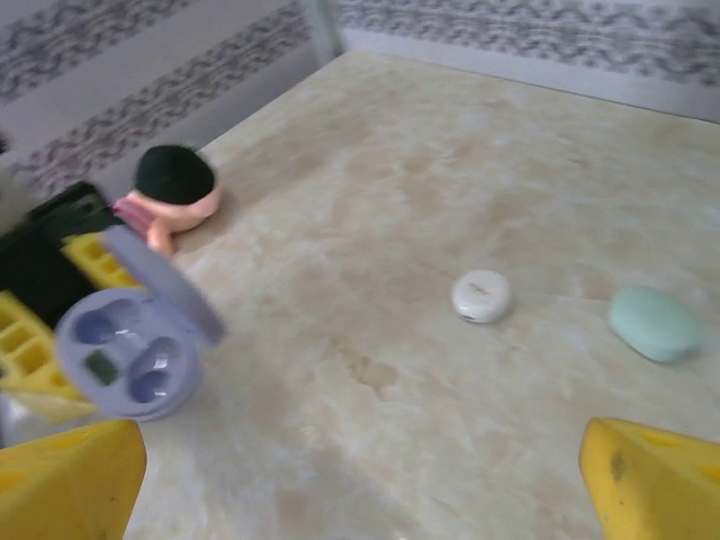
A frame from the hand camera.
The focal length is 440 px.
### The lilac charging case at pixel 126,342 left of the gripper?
yep

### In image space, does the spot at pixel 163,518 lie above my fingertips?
nope

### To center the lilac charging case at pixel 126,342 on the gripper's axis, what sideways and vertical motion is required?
left 0.089 m, down 0.023 m

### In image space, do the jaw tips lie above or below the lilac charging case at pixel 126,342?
below

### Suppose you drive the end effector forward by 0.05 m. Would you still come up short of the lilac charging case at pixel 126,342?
yep

